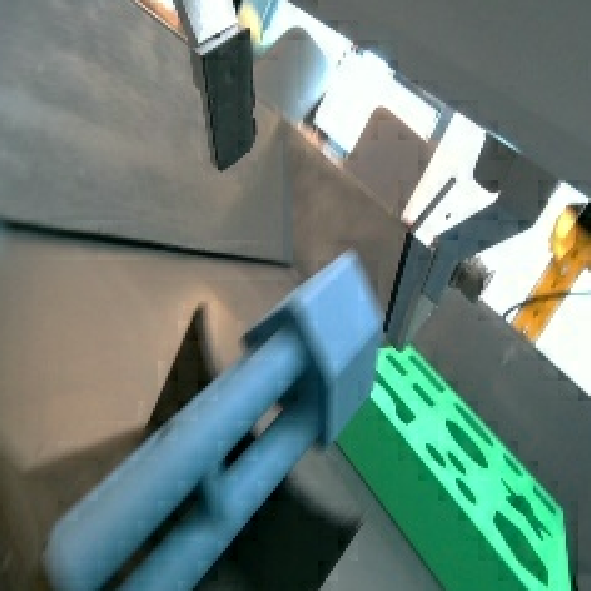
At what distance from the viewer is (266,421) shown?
12.75 inches

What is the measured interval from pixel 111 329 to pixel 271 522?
16.8 cm

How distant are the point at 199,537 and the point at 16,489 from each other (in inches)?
2.71

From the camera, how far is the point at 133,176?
39.2 cm

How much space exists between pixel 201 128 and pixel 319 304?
0.382m

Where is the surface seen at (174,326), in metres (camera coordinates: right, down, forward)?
(-0.105, 0.020, 0.337)

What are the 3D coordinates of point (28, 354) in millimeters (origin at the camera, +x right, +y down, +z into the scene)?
(-157, 26, 226)

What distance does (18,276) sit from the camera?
264 mm

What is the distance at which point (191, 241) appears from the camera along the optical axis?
1.487 feet

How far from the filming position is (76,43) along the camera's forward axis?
1.167 ft

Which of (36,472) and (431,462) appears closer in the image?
(36,472)

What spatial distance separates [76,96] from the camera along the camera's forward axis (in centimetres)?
34.8

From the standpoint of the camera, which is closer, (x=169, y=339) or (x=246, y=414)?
(x=246, y=414)

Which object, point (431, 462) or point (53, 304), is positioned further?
point (431, 462)

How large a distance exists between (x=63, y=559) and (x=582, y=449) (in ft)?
1.901

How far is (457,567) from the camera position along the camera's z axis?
1.002 ft

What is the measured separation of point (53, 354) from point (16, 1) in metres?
0.234

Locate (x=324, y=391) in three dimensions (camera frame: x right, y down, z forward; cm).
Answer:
(1.3, 3.2, 17.5)

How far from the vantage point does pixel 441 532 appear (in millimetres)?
313

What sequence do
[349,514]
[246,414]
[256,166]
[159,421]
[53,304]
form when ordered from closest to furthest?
[246,414], [349,514], [159,421], [53,304], [256,166]

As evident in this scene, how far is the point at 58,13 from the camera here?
0.345 metres

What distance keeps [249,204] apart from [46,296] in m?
0.336

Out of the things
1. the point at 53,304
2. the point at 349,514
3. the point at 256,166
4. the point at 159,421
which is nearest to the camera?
the point at 349,514
